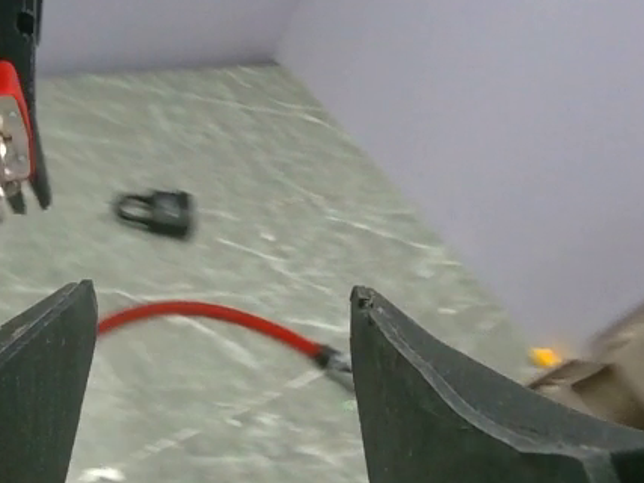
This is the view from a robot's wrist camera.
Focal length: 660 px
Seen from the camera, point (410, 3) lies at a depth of 36.4 inches.
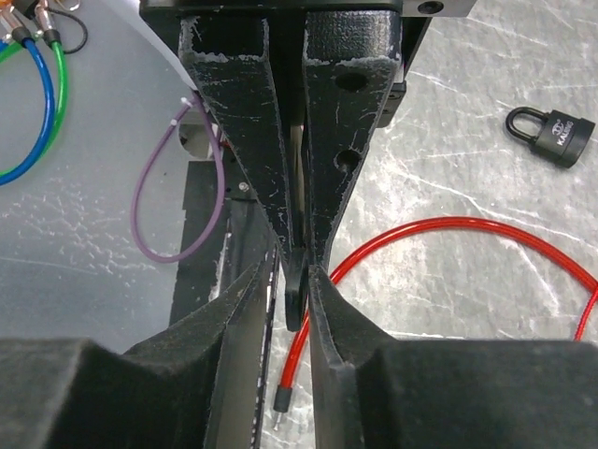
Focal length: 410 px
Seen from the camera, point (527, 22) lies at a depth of 20.5 inches.
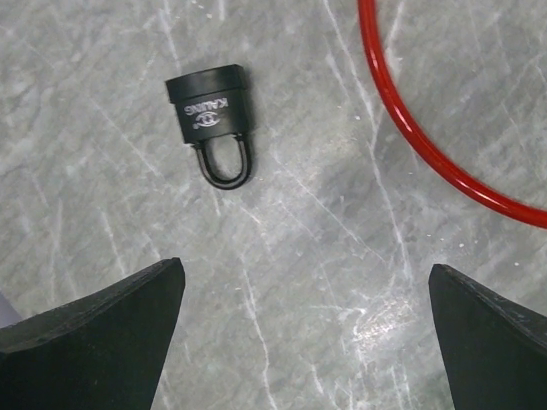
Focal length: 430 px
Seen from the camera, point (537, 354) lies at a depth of 2.8 inches.
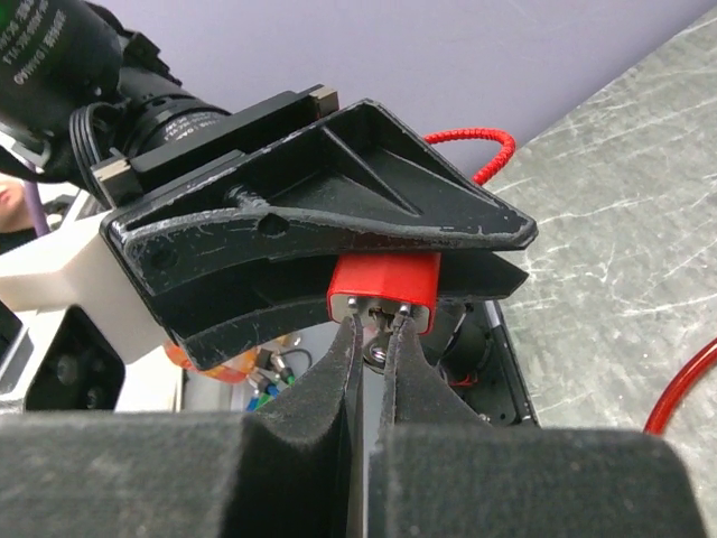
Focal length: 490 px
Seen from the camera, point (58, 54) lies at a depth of 7.2 inches.
